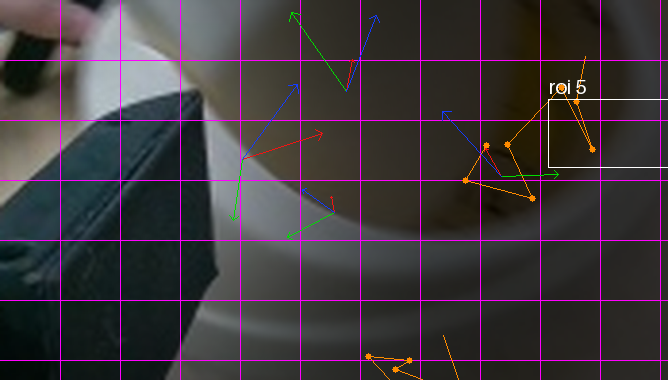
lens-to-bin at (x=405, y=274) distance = 6 inches
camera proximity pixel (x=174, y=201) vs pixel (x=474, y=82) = pixel (x=174, y=201)
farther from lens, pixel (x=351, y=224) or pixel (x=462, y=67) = pixel (x=462, y=67)
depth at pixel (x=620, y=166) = 6 inches
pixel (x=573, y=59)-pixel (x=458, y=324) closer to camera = pixel (x=458, y=324)
